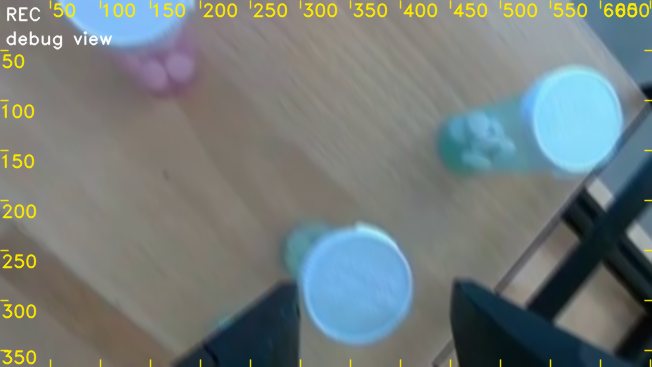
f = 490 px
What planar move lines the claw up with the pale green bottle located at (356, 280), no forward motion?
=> 0.006 m left and 0.003 m up.
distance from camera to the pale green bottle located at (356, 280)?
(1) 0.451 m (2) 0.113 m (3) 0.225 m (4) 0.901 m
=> (2) 0.113 m
